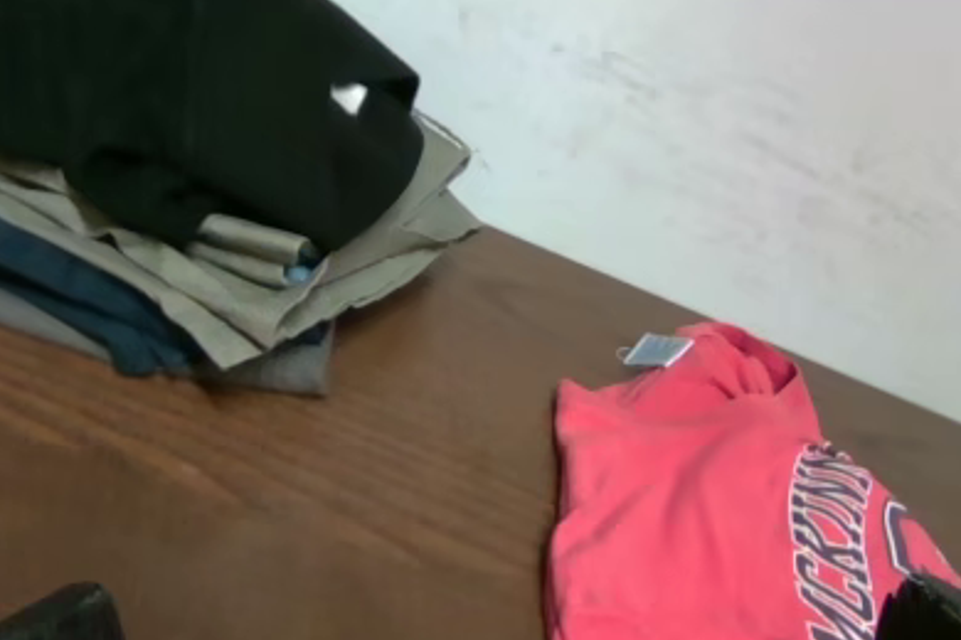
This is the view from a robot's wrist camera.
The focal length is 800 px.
(1) Would the black garment @ x=129, y=55 sit on the left once the photo is rotated through 180 degrees?
Solution: no
(2) If one sentence says the black garment @ x=129, y=55 is not left of centre and another says the black garment @ x=129, y=55 is not right of centre, which sentence is wrong, the second or the first?
Solution: the first
